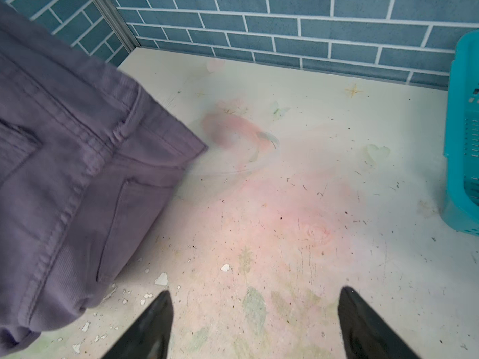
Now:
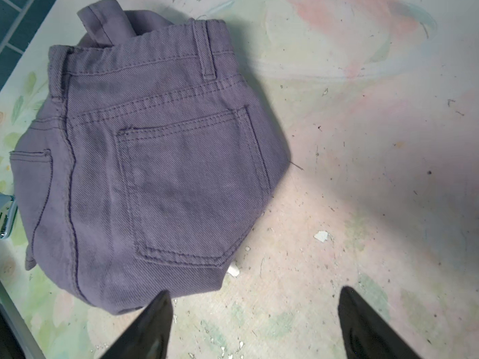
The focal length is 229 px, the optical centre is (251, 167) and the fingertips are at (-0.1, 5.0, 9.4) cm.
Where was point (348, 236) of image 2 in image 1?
[240, 264]
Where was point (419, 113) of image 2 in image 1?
[274, 187]
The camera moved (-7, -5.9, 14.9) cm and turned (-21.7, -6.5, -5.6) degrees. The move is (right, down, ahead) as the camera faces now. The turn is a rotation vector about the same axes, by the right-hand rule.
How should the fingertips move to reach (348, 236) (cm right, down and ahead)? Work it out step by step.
Same point in image 1: (240, 264)
Lens distortion: small
With the camera's turn undone = (240, 264) rotated by (21.7, 6.5, 5.6) degrees = (262, 172)
Shift in x = 262 - 348 = -86 px
Pixels from centre = 262 - 251 = 11 px
Depth = (focal length * move right - pixels from centre * move ahead) / shift = (229 * (-7) - 11 * 14.9) / (-86) = (-1603 - 163.9) / (-86) = -1766.9 / (-86) = 20.5 cm
Right of the camera ~ 8.7 cm
Down from the camera ~ 5.8 cm
Offset = (right, down, depth) - fingertips = (8.7, 5.8, 20.5) - (-0.1, 5.0, 9.4) = (8.8, 0.8, 11.1) cm
Is that point where the fingertips would close? no
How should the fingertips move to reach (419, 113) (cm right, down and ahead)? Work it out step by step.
Same point in image 1: (274, 187)
Lens distortion: small
With the camera's turn undone = (274, 187) rotated by (21.7, 6.5, 5.6) degrees = (305, 102)
Shift in x = 305 - 419 = -114 px
Pixels from centre = 305 - 251 = 54 px
Depth = (focal length * move right - pixels from centre * move ahead) / shift = (229 * (-7) - 54 * 14.9) / (-114) = (-1603 - 804.6) / (-114) = -2407.6 / (-114) = 21.1 cm
Right of the camera ~ 15.5 cm
Down from the camera ~ -4.7 cm
Offset = (right, down, depth) - fingertips = (15.5, -4.7, 21.1) - (-0.1, 5.0, 9.4) = (15.6, -9.7, 11.7) cm
Is that point where the fingertips would close? no
